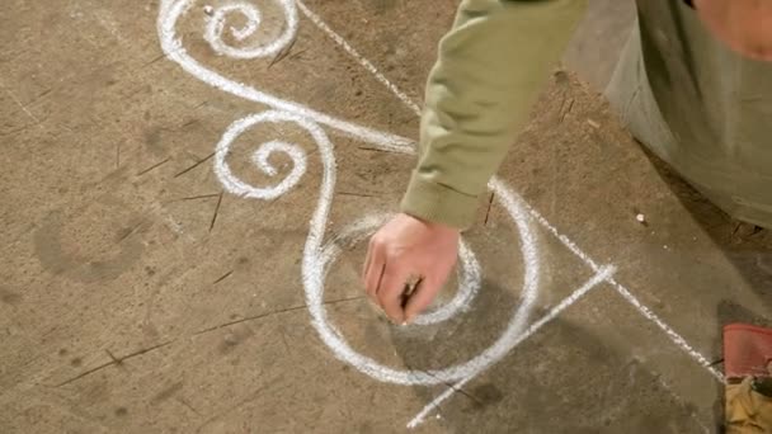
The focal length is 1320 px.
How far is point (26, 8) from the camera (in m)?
2.392
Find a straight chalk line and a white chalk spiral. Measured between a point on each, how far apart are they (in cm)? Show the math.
Straight chalk line: pixel (525, 336), depth ≈ 212.1 cm
White chalk spiral: pixel (259, 160), depth ≈ 225.3 cm
Difference in the image plane ≈ 52.6 cm
Depth difference = 225.3 - 212.1 = 13.2 cm
Distance = sqrt(difference in the image plane^2 + depth difference^2) = sqrt(52.6^2 + 13.2^2) = 54.2 cm
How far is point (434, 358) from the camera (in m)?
2.100
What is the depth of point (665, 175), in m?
2.266
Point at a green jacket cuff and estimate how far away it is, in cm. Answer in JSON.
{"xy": [438, 203], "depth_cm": 171.6}
